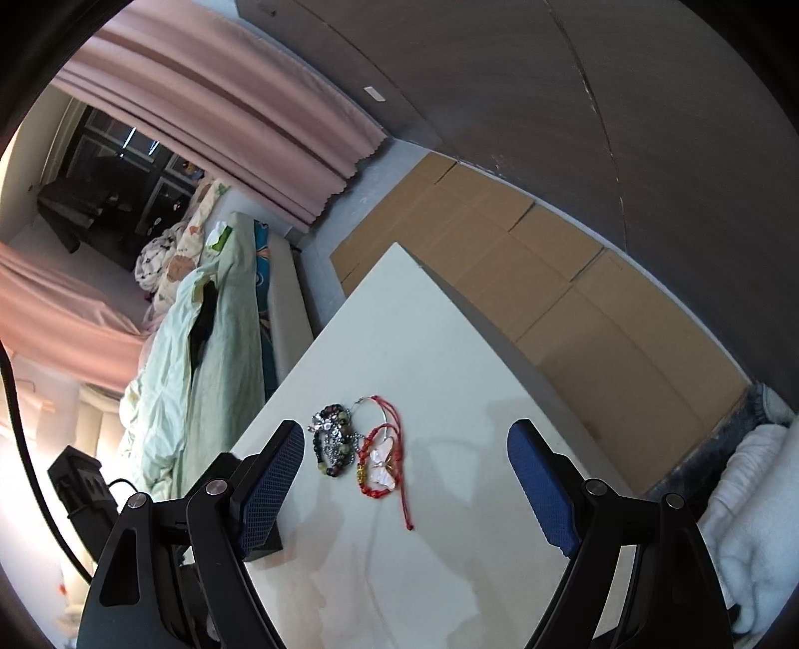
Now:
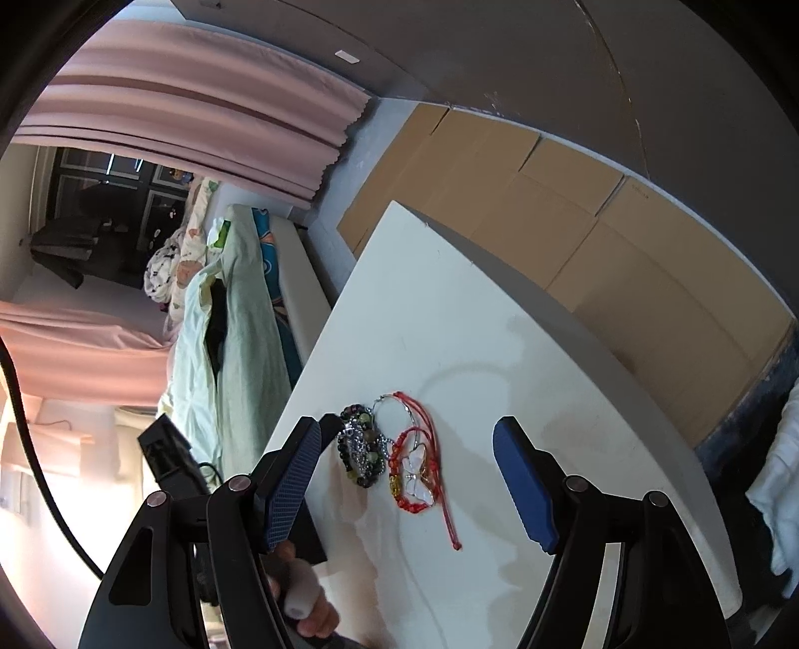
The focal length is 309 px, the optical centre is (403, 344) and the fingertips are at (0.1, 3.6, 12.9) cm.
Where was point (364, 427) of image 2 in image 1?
[341, 422]
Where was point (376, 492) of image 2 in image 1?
[342, 481]
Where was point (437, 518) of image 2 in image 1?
[395, 503]
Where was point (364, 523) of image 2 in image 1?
[326, 508]
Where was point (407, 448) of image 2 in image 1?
[377, 441]
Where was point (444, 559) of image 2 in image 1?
[397, 538]
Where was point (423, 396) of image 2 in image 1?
[396, 400]
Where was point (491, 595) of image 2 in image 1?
[438, 573]
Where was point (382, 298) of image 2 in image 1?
[372, 321]
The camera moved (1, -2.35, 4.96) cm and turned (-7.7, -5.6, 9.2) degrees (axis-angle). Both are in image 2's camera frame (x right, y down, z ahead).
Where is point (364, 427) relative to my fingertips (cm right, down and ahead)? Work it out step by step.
Same point in image 1: (341, 422)
Lens distortion: small
Without the rotation = (341, 422) rotated by (7.7, 5.6, -9.2) degrees = (382, 385)
Disparity in y = 385 − 427 = -42 px
Pixels from centre = 385 − 344 = 41 px
Depth = (focal length × move down − pixels from centre × move ahead) ÷ disparity = (309 × (-2.35) − 41 × 4.96) ÷ (-42) = (-726.15 − 203.36) ÷ (-42) = -929.51 ÷ (-42) = 22.1 cm
Right of the camera ≈ -2.9 cm
Down from the camera ≈ 6.2 cm
From the fingertips = (right, down, depth) − fingertips = (-2.9, 6.2, 22.1) − (0.1, 3.6, 12.9) = (-3.0, 2.6, 9.2) cm
Would the fingertips close on that exact spot? no
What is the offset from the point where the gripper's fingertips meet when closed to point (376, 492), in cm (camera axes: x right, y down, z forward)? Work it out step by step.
Same point in image 1: (342, 481)
Lens distortion: small
Without the rotation = (342, 481) rotated by (7.7, 5.6, -9.2) degrees = (393, 438)
Disparity in y = 438 − 492 = -54 px
Pixels from centre = 438 − 344 = 94 px
Depth = (focal length × move down − pixels from centre × move ahead) ÷ disparity = (309 × (-2.35) − 94 × 4.96) ÷ (-54) = (-726.15 − 466.24) ÷ (-54) = -1192.39 ÷ (-54) = 22.1 cm
Right of the camera ≈ -2.2 cm
Down from the camera ≈ 11.7 cm
From the fingertips = (right, down, depth) − fingertips = (-2.2, 11.7, 22.1) − (0.1, 3.6, 12.9) = (-2.3, 8.1, 9.2) cm
Would the fingertips close on that exact spot? no
